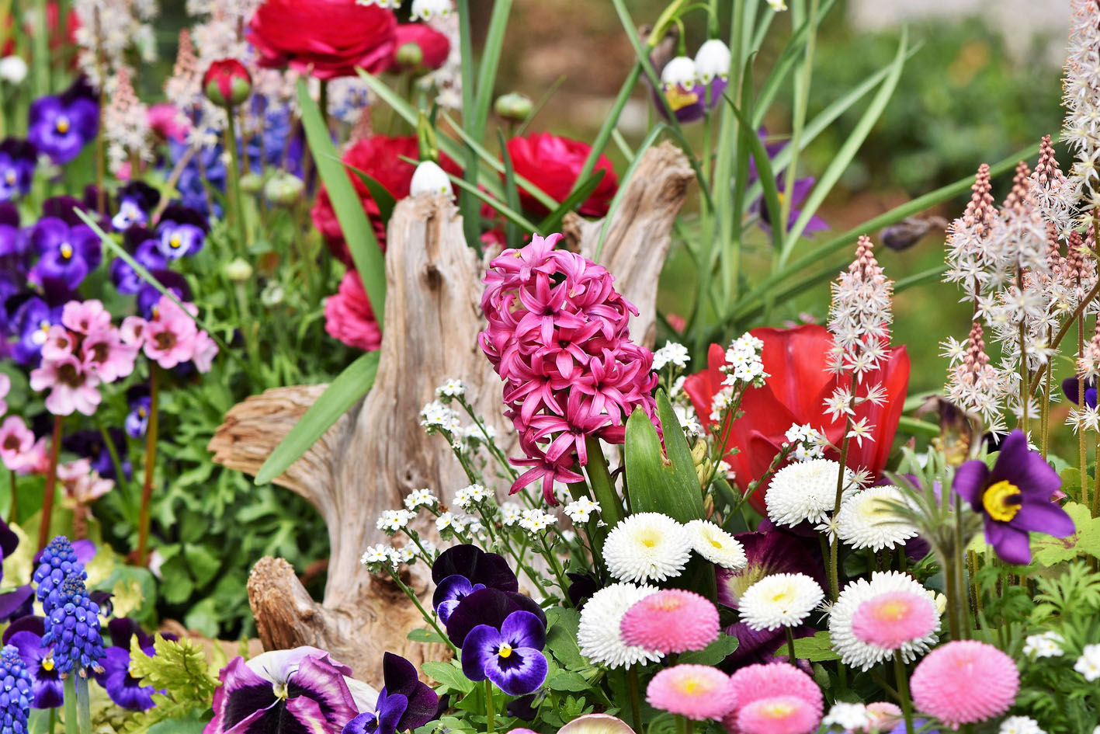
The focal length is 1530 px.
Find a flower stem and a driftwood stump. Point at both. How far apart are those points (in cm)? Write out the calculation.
Flower stem: pixel (147, 464), depth ≈ 71.6 cm
Driftwood stump: pixel (398, 400), depth ≈ 67.5 cm
Offset in the image plane ≈ 12.5 cm
Depth offset = 71.6 - 67.5 = 4.1 cm
Straight-line distance = √(offset in the image plane² + depth offset²) = √(12.5² + 4.1²) = 13.2 cm
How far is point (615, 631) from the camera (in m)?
0.483
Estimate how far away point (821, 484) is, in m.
0.520
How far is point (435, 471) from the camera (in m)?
0.666
